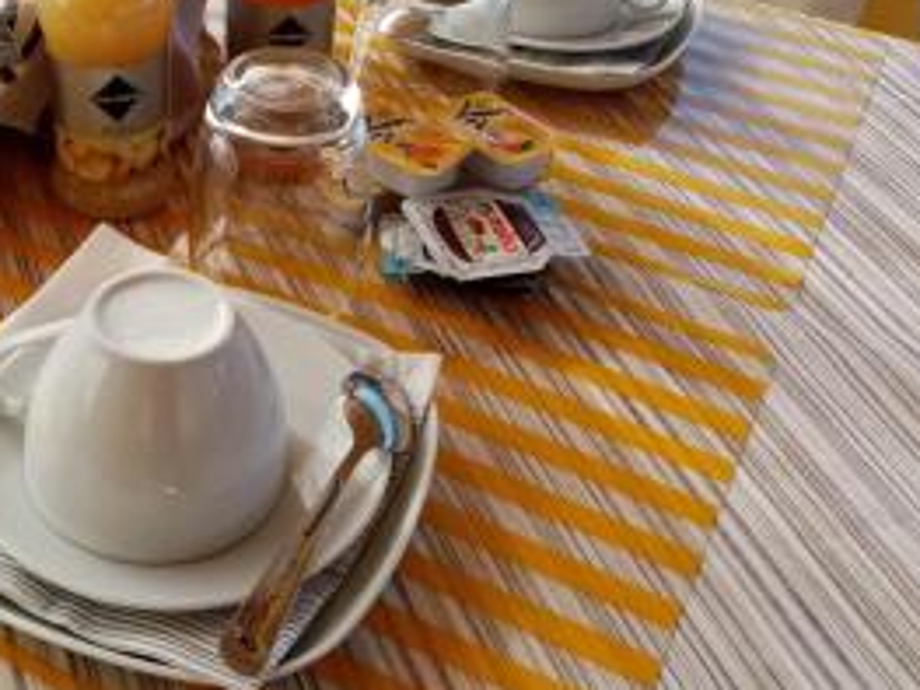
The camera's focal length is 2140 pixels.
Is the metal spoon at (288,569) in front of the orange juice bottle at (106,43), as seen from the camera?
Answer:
yes
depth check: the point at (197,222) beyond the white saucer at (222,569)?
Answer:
yes
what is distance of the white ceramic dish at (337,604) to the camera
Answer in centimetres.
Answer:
The white ceramic dish at (337,604) sits about 69.2 centimetres away.
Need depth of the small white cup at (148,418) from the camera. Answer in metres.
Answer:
It's 0.674 metres away.
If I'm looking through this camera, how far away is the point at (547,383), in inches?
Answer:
About 31.8 inches.
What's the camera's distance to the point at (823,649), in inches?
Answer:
I'd say 27.9 inches.
